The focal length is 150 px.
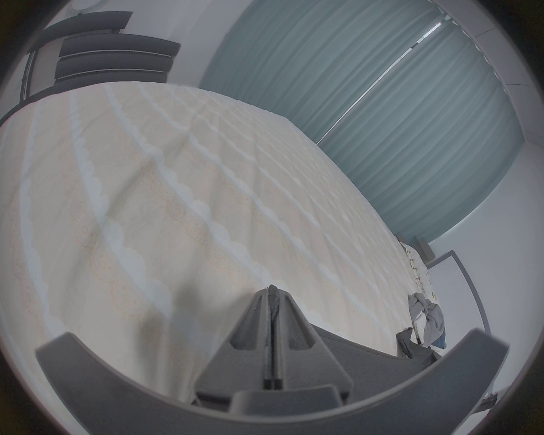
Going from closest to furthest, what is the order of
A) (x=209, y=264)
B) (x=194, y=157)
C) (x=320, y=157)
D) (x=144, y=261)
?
(x=144, y=261)
(x=209, y=264)
(x=194, y=157)
(x=320, y=157)

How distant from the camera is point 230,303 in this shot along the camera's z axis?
105 millimetres

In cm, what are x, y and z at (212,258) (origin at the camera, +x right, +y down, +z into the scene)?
(-5.1, 3.5, 11.9)

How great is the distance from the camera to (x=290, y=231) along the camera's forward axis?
0.204 metres

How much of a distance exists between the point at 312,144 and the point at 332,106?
656 mm

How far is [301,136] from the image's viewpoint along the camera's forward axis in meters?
0.828

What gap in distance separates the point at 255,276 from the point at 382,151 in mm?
1568

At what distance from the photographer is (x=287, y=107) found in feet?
4.156

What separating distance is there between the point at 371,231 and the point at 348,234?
0.282m

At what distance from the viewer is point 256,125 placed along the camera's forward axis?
0.409 m

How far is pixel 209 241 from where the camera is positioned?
126mm

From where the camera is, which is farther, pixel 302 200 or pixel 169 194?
pixel 302 200

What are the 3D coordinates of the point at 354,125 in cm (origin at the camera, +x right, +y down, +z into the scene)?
(75.6, -84.4, 110.0)

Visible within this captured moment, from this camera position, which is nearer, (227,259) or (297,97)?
(227,259)

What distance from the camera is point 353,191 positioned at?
77.6 centimetres

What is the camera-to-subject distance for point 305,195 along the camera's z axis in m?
0.305

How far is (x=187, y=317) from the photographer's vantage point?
0.269 ft

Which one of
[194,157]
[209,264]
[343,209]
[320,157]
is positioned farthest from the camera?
[320,157]

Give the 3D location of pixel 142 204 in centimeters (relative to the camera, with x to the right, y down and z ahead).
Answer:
(-11.3, -1.2, 10.3)

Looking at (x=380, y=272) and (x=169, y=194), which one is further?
(x=380, y=272)

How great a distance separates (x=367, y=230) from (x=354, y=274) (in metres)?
0.314

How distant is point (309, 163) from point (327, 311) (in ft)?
1.518

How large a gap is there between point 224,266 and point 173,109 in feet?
0.984
